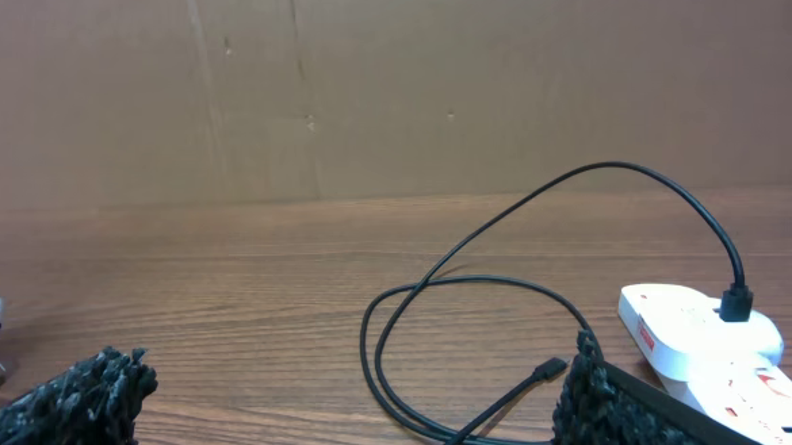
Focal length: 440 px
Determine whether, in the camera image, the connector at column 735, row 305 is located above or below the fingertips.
The connector at column 735, row 305 appears above the fingertips in the camera image.

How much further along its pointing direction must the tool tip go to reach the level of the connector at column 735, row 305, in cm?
About 14.5 cm.

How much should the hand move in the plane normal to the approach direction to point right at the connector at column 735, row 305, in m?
Go 0.228 m right and 0.088 m down.

